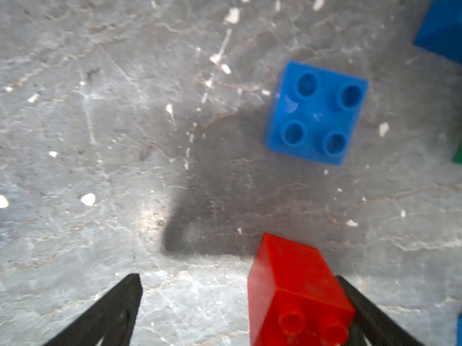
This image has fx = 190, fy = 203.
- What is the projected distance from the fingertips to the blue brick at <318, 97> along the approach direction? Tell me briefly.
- Roughly 1.5 cm ahead of the tips.
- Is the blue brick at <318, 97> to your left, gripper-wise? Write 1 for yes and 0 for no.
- 0
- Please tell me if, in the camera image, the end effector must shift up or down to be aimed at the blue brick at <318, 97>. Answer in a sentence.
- Camera frame says up.
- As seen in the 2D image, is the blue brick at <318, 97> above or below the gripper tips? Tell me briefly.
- In the 2D image, the blue brick at <318, 97> is above the gripper tips.
